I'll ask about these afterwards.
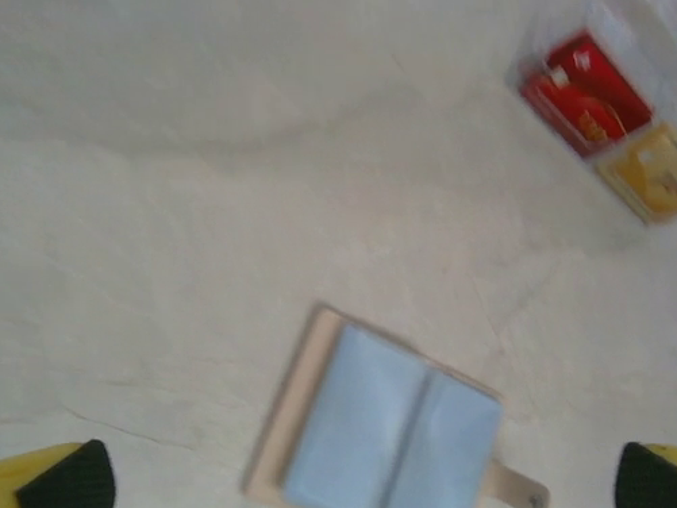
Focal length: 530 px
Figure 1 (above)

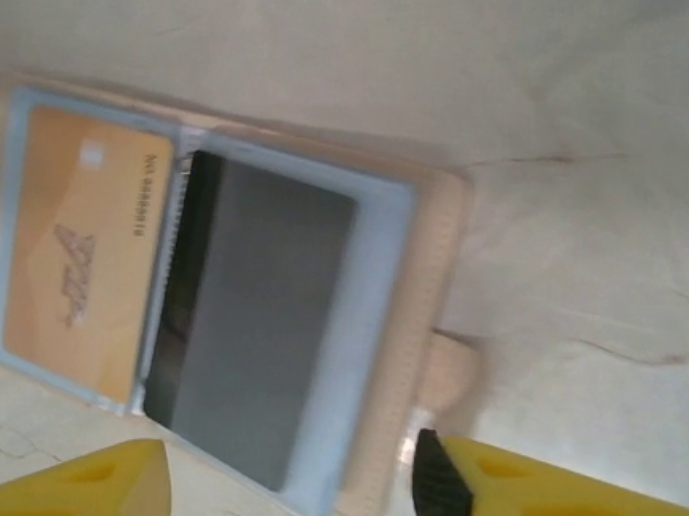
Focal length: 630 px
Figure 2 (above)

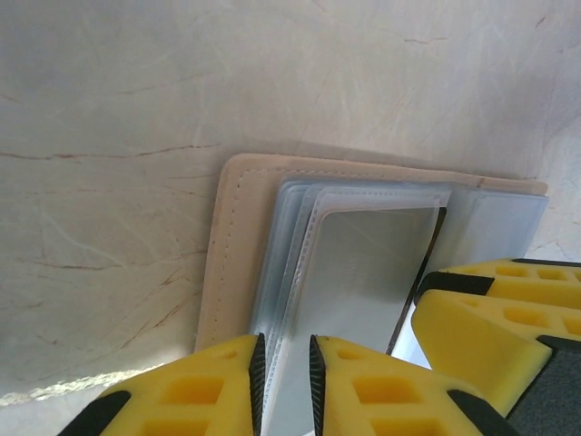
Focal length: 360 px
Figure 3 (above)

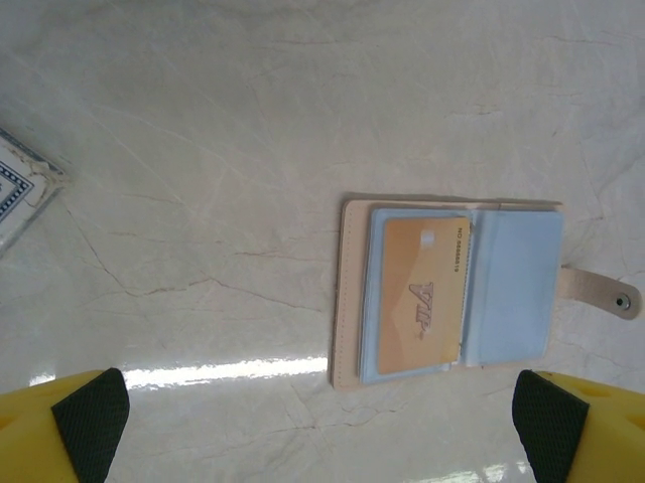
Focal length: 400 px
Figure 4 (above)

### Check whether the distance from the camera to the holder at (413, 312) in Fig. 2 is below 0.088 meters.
no

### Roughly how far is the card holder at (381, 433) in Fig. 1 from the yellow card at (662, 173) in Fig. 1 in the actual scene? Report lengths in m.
0.299 meters

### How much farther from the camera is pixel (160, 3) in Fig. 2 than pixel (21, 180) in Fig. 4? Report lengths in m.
0.043 meters

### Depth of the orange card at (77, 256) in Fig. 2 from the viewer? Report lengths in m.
0.192 meters

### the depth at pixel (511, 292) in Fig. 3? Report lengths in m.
0.118 meters

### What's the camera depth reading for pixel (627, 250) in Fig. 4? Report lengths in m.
0.286 meters

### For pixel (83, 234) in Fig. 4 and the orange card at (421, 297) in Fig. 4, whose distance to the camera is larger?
the orange card at (421, 297) in Fig. 4

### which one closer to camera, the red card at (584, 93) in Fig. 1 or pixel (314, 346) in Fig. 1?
pixel (314, 346) in Fig. 1

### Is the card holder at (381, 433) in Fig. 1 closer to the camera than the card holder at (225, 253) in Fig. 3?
no

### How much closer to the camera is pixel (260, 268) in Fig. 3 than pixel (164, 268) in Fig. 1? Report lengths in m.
0.155 meters

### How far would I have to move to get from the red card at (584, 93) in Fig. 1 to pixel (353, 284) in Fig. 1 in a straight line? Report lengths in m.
0.217 meters

